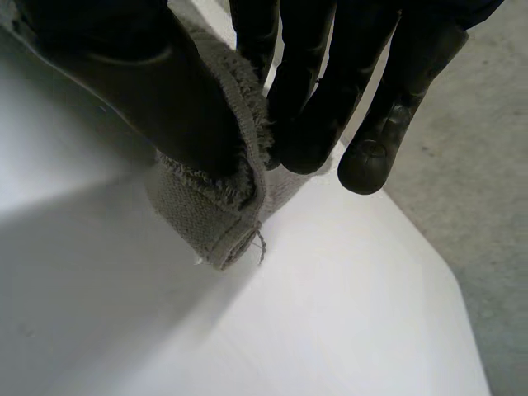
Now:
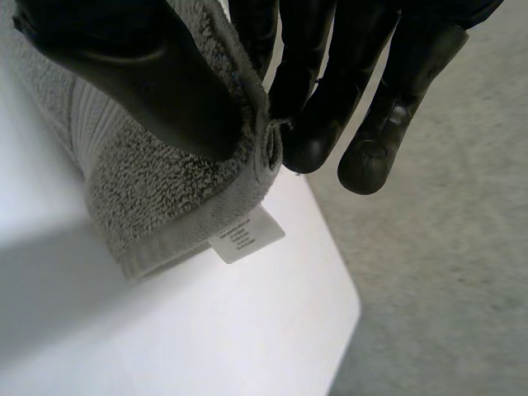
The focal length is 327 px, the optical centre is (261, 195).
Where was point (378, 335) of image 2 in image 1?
[481, 301]
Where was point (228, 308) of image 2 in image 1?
[375, 319]
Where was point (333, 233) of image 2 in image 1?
[400, 204]
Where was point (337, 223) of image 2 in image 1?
[401, 191]
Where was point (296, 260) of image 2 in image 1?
[391, 241]
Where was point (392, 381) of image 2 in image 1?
[512, 348]
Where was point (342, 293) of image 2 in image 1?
[436, 265]
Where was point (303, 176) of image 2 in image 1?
hidden
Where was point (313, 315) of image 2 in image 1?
[434, 298]
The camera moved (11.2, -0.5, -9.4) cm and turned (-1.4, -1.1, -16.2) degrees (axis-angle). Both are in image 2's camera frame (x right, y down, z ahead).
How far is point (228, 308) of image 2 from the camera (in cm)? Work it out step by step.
Match in image 1: (375, 319)
Lens distortion: small
With the camera's turn undone = (375, 319) rotated by (1.4, 1.1, 16.2) degrees = (343, 338)
Shift in x = 343 - 228 = 115 px
Pixels from centre = 343 - 261 = 82 px
Depth = (focal length * move right - pixels from centre * move ahead) / shift = (327 * 11.2 - 82 * (-9.4)) / 115 = (3662.4 - (-770.8)) / 115 = 4433.2 / 115 = 38.5 cm
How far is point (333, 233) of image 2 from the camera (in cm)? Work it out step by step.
Match in image 1: (400, 204)
Lens distortion: small
With the camera's turn undone = (400, 204) rotated by (1.4, 1.1, 16.2) degrees = (400, 236)
Shift in x = 400 - 333 = 67 px
Pixels from centre = 400 - 261 = 139 px
Depth = (focal length * move right - pixels from centre * move ahead) / shift = (327 * 11.2 - 139 * (-9.4)) / 67 = (3662.4 - (-1306.6)) / 67 = 4969 / 67 = 74.2 cm
